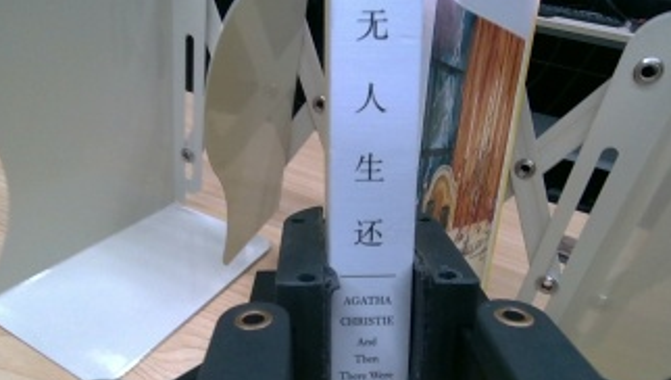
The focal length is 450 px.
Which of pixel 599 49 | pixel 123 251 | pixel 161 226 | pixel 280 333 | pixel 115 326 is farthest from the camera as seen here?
pixel 599 49

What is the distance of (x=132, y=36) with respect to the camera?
9.67 inches

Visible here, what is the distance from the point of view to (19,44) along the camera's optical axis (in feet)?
0.633

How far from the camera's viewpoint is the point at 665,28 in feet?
0.581

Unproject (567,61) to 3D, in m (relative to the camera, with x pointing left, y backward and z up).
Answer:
(-0.884, -1.776, 0.487)

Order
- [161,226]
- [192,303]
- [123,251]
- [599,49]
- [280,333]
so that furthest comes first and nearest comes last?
[599,49]
[161,226]
[123,251]
[192,303]
[280,333]

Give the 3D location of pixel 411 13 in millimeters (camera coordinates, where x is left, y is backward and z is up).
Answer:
(-12, -74, 28)

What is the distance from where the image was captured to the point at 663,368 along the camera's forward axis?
0.685 ft

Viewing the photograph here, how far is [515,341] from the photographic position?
2.55 inches

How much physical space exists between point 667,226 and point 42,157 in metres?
0.287

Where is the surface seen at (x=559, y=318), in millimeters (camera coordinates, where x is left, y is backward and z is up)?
(-113, -230, -65)

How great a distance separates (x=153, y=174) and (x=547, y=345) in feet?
0.888

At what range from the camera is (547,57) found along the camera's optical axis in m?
1.809

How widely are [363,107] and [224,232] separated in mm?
234

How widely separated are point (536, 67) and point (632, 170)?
1836 mm

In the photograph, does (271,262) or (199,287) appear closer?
(199,287)

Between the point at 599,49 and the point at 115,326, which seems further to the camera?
the point at 599,49

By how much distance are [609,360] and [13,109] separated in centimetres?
30.4

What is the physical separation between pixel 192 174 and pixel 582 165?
0.763ft

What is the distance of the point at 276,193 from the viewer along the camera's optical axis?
268mm

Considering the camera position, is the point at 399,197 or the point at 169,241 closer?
the point at 399,197

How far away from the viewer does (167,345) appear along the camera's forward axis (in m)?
0.207

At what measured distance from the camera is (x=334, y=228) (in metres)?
0.079
